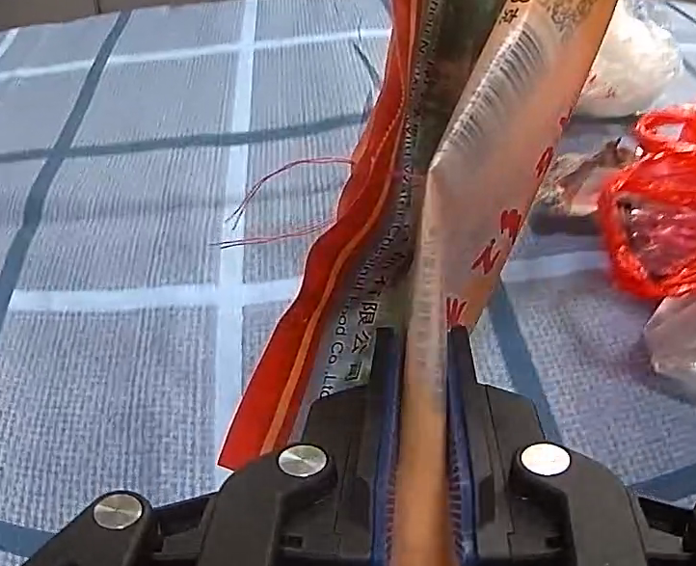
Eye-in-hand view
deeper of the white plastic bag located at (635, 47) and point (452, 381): The white plastic bag located at (635, 47)
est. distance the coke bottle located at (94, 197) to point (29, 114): Not found
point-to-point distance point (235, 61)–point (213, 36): 0.044 m
